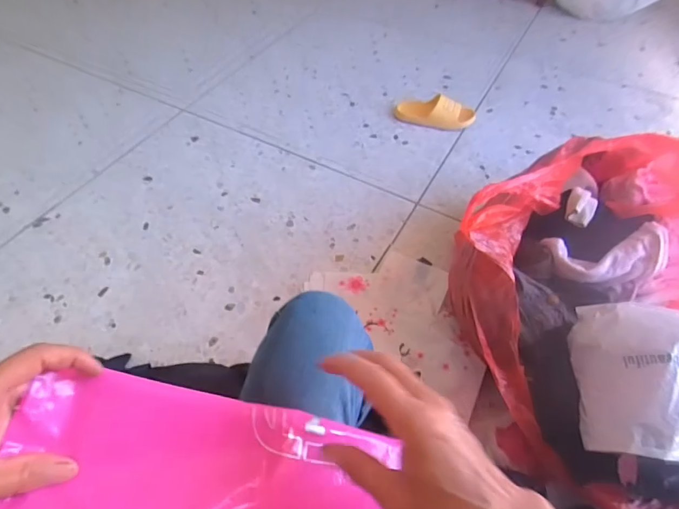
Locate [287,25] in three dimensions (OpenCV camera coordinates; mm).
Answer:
(-226, -987, 1757)

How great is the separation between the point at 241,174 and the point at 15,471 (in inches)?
41.20

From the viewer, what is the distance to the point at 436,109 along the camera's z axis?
4.462ft

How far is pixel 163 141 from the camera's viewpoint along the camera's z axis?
130.9 cm

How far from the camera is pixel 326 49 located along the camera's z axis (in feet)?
5.406

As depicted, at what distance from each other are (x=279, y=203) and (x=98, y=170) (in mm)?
572

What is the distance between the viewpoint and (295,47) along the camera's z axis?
1649mm

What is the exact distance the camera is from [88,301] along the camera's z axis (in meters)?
0.966

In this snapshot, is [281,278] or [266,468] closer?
[266,468]

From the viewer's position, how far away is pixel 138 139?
4.321 feet

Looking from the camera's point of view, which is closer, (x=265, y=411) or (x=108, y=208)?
(x=265, y=411)

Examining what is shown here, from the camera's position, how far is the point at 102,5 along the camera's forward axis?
6.386 ft

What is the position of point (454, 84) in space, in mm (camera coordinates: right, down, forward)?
(425, -630, 1521)

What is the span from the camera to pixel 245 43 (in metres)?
1.655

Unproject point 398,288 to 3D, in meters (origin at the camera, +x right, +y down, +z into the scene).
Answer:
(0.139, 0.080, 0.965)

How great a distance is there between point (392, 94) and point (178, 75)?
0.804m

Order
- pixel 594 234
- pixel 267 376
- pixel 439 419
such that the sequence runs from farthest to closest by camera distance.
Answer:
pixel 594 234
pixel 267 376
pixel 439 419

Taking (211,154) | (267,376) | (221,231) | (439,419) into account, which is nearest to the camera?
(439,419)

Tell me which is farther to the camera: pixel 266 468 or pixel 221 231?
pixel 221 231

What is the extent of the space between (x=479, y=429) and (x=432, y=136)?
917 mm

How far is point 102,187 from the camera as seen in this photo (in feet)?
3.890

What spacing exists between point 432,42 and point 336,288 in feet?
4.158

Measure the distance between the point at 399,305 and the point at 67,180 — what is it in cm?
104.1
